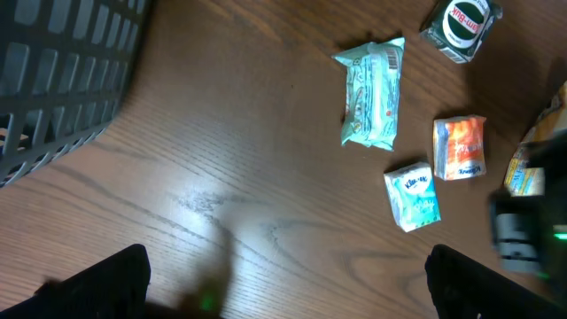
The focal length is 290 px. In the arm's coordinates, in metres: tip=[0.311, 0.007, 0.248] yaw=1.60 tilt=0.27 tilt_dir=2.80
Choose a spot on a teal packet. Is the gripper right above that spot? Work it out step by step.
Teal packet: at (370, 61)
Where the gripper would land: (263, 145)
Error right in the picture ~ 0.111 m
Error up in the picture ~ 0.094 m
Picture right, in the arm's axes = (cos(yaw), sin(yaw)) = (cos(1.60), sin(1.60)) = (-0.029, 1.000)
Picture up, in the arm's axes = (-sin(yaw), cos(yaw)) = (-1.000, -0.029)
Move = error right * picture right + error up * picture up = 0.111 * (-0.029, 1.000) + 0.094 * (-1.000, -0.029) = (-0.097, 0.108) m
Target = tip + move = (0.311, 0.007) + (-0.097, 0.108) = (0.214, 0.115) m
Length of the move = sqrt((-0.097)**2 + 0.108**2) = 0.145 m
Lined up (within 0.02 m)? 0.145 >= 0.02, so no
